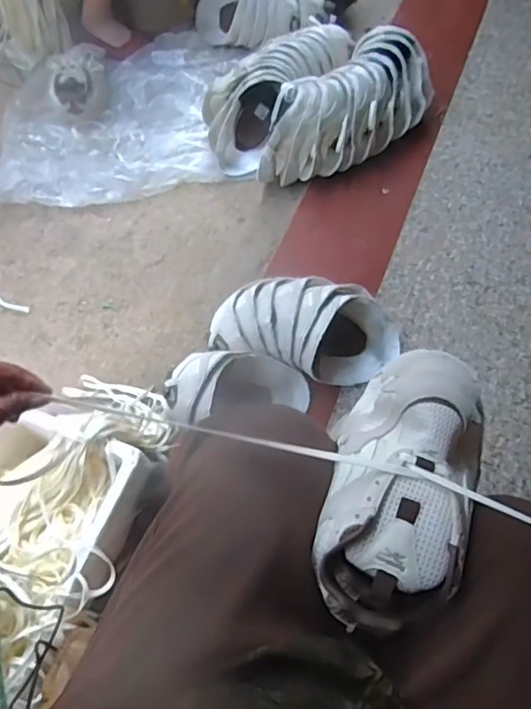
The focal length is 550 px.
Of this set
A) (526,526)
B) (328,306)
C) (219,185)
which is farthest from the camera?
(219,185)

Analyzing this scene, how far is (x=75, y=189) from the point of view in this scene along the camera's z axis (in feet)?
4.082

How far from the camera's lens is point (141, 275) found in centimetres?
113.7

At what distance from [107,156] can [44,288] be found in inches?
13.97

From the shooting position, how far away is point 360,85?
1.134 metres

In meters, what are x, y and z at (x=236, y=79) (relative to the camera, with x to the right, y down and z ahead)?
(-0.063, -0.593, 1.195)

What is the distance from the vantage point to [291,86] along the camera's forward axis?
1.182 metres

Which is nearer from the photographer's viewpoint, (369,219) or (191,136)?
(369,219)

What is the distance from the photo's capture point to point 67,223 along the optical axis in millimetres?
1220

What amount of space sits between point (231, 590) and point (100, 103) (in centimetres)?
128.6

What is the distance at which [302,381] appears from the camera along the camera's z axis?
3.134ft

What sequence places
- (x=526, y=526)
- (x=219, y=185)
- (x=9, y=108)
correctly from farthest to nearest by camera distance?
(x=9, y=108) > (x=219, y=185) > (x=526, y=526)

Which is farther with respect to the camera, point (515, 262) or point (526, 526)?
point (515, 262)

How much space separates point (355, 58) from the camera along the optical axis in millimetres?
1185

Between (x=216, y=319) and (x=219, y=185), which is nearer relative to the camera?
(x=216, y=319)

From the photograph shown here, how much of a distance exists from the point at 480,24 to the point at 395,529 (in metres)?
1.513

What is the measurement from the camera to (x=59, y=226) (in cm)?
122.0

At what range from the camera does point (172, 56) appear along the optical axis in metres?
1.423

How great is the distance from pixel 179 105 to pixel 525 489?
1134 mm

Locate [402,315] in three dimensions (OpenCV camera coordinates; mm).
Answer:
(260, -73, 1049)

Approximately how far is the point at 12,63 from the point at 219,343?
46.83 inches

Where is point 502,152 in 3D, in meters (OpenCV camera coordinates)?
(0.529, -0.451, 1.239)

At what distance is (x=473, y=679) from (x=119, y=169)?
1179mm
